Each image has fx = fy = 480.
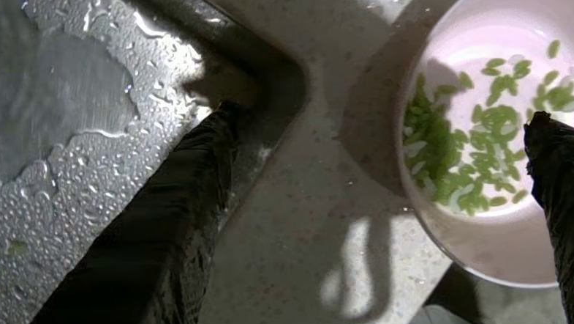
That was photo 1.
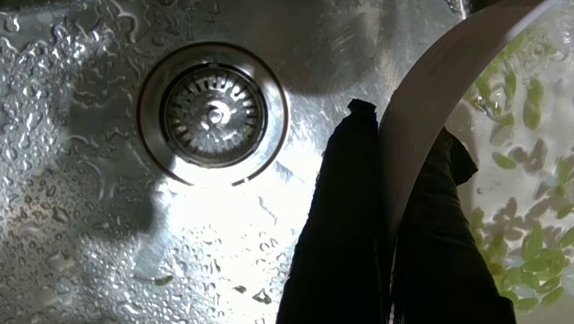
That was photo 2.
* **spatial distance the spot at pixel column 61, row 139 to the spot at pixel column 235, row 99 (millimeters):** 130
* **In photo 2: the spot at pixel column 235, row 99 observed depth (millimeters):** 388
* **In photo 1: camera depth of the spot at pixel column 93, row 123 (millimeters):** 402
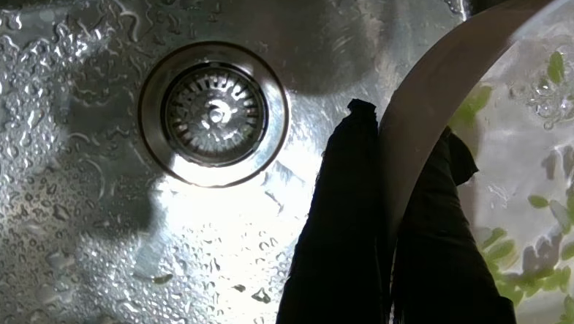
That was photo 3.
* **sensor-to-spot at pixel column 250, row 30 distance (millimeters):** 375
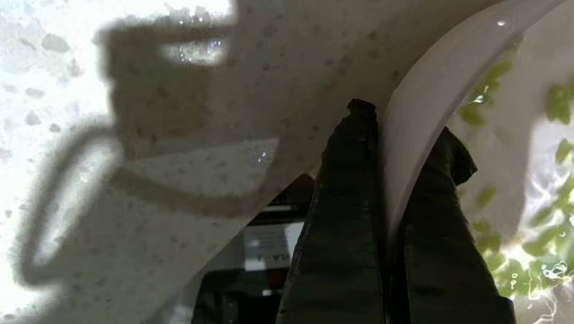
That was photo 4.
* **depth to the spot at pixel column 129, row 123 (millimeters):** 141
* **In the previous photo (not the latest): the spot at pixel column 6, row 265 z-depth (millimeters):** 379
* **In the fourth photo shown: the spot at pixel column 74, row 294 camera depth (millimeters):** 161
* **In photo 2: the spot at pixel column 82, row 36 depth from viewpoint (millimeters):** 351
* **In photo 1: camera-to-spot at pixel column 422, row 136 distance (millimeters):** 213
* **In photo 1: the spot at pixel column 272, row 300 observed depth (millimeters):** 224
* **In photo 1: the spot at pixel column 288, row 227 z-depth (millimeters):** 219
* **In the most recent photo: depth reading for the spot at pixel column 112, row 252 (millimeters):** 157
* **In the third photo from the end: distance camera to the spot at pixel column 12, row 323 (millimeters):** 389
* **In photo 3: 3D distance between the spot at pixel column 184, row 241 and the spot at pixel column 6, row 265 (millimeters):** 129
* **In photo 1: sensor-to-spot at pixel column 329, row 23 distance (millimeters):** 208
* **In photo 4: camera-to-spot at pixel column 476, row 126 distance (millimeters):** 153
